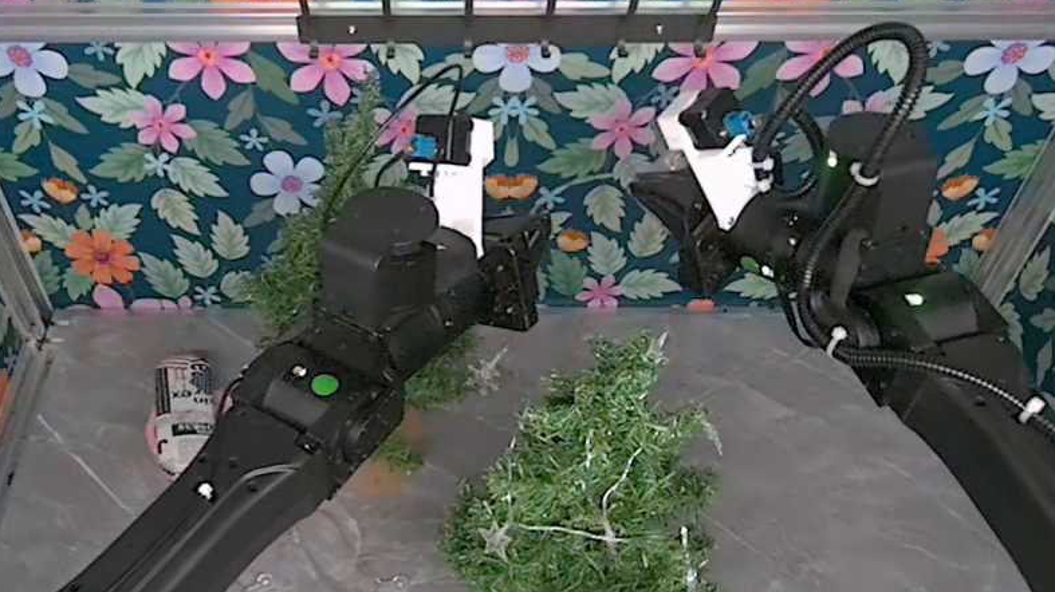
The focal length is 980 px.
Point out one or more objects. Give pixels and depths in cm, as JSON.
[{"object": "black hook rail", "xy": [634, 27], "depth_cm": 93.4}]
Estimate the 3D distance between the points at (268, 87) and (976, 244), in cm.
85.5
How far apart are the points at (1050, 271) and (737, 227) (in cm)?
65.3
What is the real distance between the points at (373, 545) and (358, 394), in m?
0.49
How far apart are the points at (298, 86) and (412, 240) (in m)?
0.55
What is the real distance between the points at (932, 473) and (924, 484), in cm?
2.1
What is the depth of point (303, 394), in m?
0.56
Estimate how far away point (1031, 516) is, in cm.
51.5
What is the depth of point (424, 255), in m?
0.56
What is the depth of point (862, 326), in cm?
59.2
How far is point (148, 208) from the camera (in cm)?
114.3
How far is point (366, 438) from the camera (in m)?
0.57
